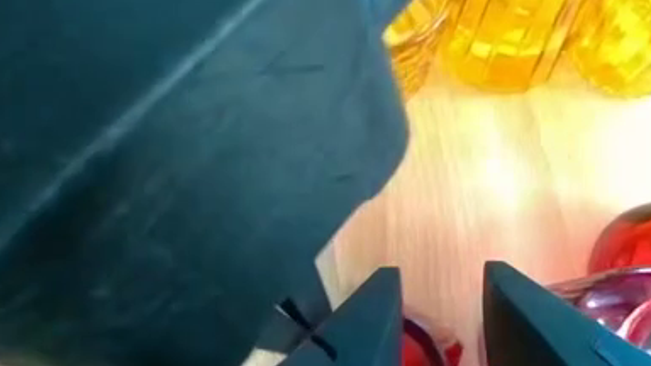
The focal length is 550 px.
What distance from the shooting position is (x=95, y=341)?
0.05 meters

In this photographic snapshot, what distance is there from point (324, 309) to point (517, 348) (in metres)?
0.08

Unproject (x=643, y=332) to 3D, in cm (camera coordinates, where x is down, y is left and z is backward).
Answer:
(3.3, -7.0, -11.3)

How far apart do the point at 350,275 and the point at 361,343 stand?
0.18 metres

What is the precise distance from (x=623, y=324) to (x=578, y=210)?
0.15 m

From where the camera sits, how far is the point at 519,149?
26.1cm

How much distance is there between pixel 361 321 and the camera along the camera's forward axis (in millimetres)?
78

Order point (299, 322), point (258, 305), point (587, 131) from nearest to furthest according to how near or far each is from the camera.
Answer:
point (258, 305) → point (299, 322) → point (587, 131)

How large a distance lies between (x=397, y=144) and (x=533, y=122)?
0.692ft

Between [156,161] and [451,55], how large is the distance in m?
0.23

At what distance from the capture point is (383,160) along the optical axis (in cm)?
7.4

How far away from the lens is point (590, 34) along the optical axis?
0.23 metres

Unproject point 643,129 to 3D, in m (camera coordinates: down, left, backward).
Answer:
(-0.027, -0.158, -0.257)

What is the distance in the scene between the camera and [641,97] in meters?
0.26

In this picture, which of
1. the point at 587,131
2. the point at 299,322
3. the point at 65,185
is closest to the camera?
the point at 65,185

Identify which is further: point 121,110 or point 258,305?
point 258,305

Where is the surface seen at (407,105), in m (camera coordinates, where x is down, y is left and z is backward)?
(-0.038, -0.042, -0.273)

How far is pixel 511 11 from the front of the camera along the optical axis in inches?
8.26

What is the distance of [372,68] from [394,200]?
20.1cm

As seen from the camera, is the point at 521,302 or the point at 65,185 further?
the point at 521,302

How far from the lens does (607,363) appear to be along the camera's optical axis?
0.06 m

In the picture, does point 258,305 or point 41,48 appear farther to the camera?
point 258,305

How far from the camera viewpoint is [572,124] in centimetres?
26.1
